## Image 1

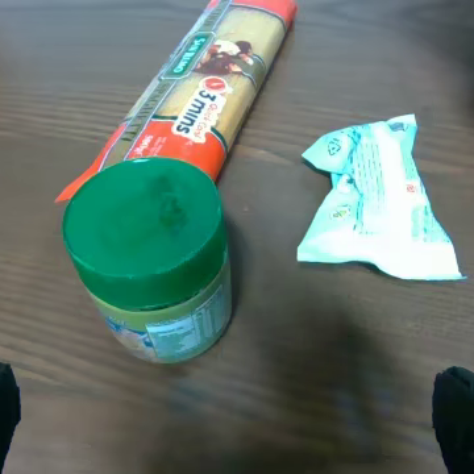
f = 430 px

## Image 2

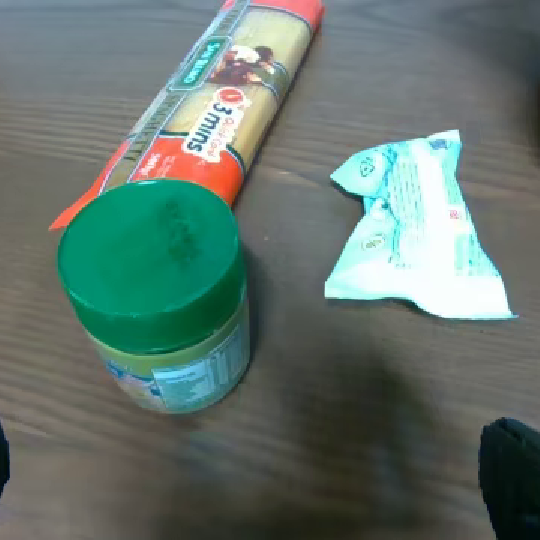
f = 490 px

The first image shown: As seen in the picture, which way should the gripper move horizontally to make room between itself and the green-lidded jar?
right
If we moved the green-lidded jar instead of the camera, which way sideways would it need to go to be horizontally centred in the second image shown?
right
